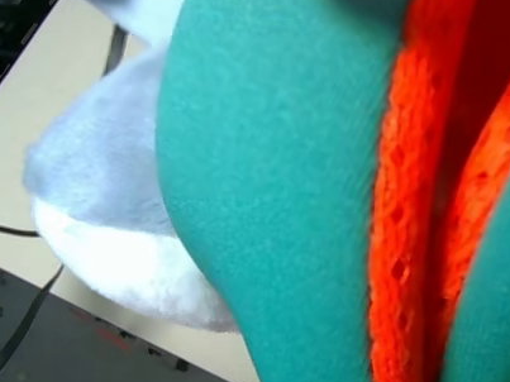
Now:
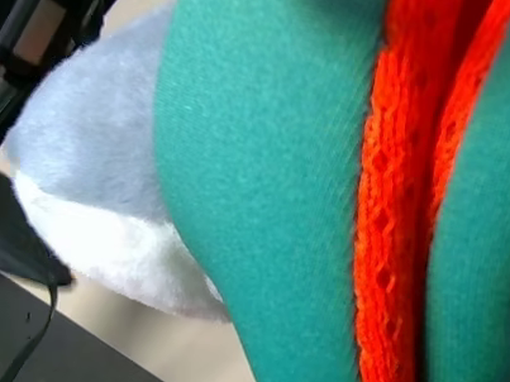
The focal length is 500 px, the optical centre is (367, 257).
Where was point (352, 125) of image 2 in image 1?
moved
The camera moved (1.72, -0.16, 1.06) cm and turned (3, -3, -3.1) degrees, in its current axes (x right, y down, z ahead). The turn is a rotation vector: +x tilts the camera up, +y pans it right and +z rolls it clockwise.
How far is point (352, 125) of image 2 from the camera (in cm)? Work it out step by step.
Match in image 1: it moved, so can't triangulate
Estimated depth ≈ 5.6 cm
